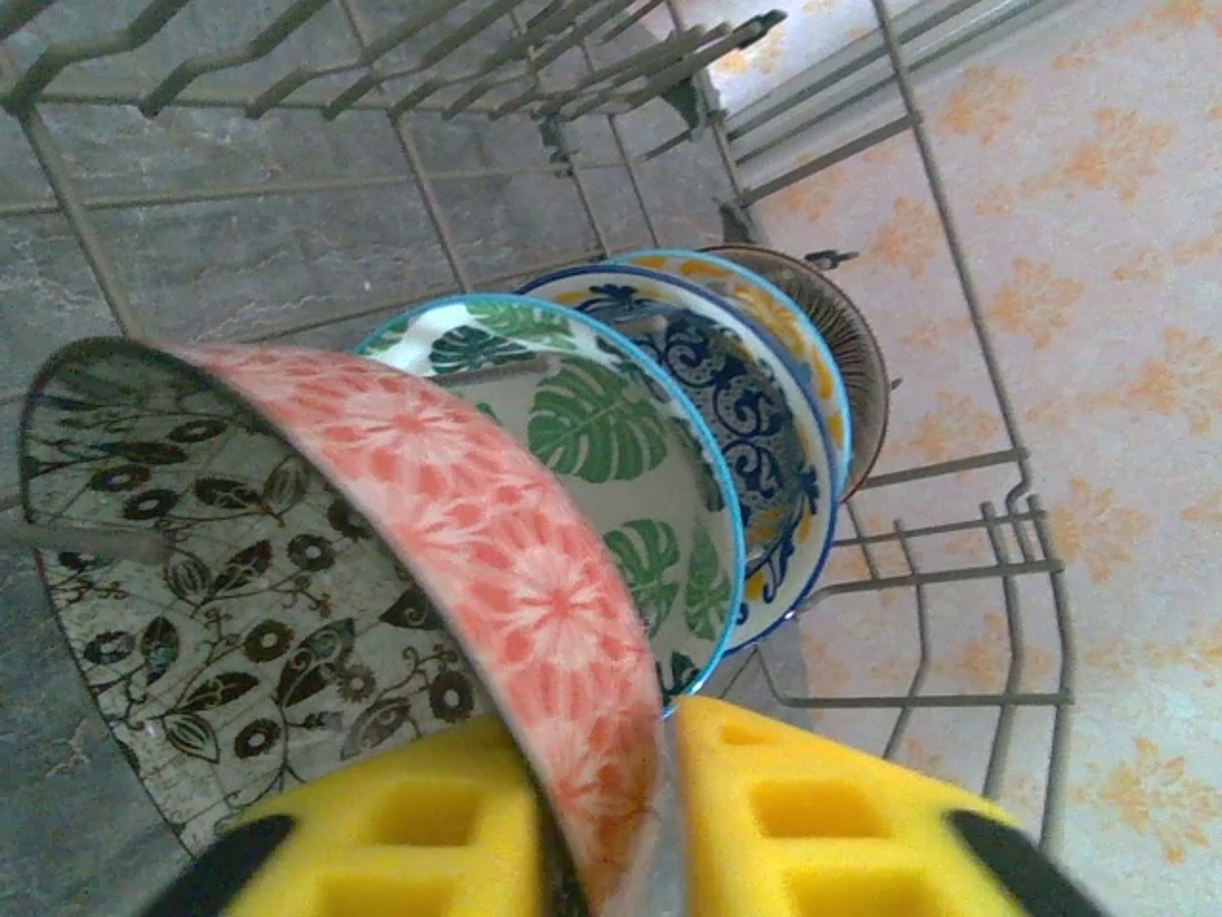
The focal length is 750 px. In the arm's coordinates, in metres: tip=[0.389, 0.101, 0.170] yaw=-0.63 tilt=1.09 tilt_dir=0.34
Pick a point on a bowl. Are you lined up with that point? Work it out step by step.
Bowl: at (566, 383)
Going straight down, the gripper lands at: (304, 735)
Offset right in the picture ≈ 0.062 m
Offset up in the picture ≈ 0.098 m
Picture right, in the arm's axes = (cos(yaw), sin(yaw)) = (cos(-0.63), sin(-0.63)) = (0.808, -0.589)
Picture up, in the arm's axes = (-sin(yaw), cos(yaw)) = (0.589, 0.808)
Move = offset right × picture right + offset up × picture up = 0.062 × (0.808, -0.589) + 0.098 × (0.589, 0.808) = (0.108, 0.043) m
Target = tip + move = (0.389, 0.101) + (0.108, 0.043) = (0.497, 0.144) m
Length of the move = √(0.108² + 0.043²) = 0.116 m
Lined up (within 0.02 m)? 0.116 ≥ 0.02, so no
